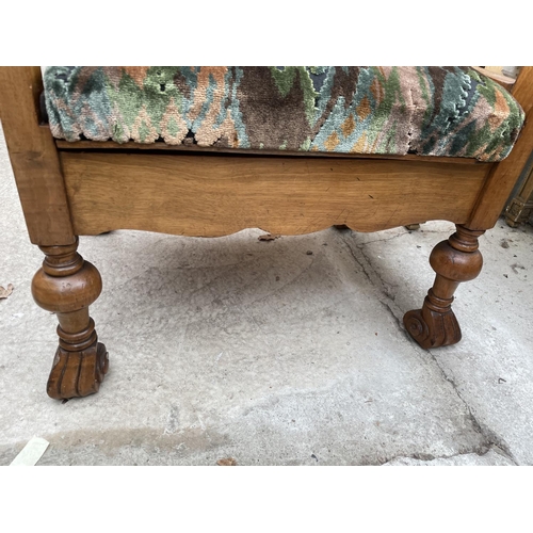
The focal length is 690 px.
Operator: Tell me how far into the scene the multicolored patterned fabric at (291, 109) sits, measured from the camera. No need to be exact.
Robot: 76 centimeters.
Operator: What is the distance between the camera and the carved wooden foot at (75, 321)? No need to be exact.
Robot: 88 centimeters.
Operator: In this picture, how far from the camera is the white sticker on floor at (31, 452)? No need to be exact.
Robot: 84 centimeters.
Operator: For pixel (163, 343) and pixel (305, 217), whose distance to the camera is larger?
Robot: Pixel (163, 343).
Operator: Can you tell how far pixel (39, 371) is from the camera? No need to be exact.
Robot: 95 centimeters.
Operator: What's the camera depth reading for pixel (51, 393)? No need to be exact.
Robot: 89 centimeters.
